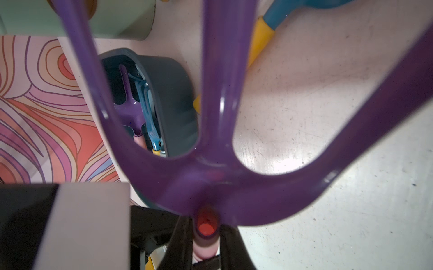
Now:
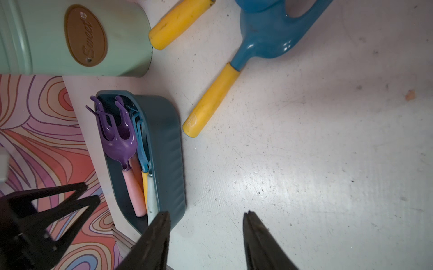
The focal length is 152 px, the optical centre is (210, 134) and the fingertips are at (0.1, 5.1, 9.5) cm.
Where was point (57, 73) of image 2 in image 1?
[49, 35]
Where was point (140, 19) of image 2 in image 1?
out of view
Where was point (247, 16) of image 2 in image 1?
out of view
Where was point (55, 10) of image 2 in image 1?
out of view
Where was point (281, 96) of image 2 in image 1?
[330, 67]
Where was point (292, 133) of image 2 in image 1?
[337, 119]
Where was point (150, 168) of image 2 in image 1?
[162, 144]
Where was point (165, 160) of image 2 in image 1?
[176, 137]
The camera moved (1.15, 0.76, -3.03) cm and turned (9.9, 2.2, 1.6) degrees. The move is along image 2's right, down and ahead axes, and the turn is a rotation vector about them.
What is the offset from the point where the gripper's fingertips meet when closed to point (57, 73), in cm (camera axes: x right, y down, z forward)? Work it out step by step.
Same point in image 1: (49, 35)
Lens distortion: small, but non-square pixels can throw off triangulation
Depth ≈ 18.6 cm
Right of the camera ≈ -18.7 cm
Down from the camera ≈ -7.0 cm
From the fingertips = (right, down, depth) - fingertips = (-18.7, -7.0, 18.6) - (0.1, 5.1, 9.5) = (-18.8, -12.1, 9.1) cm
Is that point where the fingertips would close? no
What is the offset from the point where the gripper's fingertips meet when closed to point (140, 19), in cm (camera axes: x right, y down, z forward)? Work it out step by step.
Same point in image 1: out of view, so can't triangulate
Depth ≈ 21.8 cm
Right of the camera ≈ -10.0 cm
Down from the camera ≈ -15.6 cm
From the fingertips = (right, down, depth) - fingertips = (-10.0, -15.6, 21.8) - (0.1, 5.1, 9.5) = (-10.1, -20.7, 12.3) cm
Is that point where the fingertips would close? no
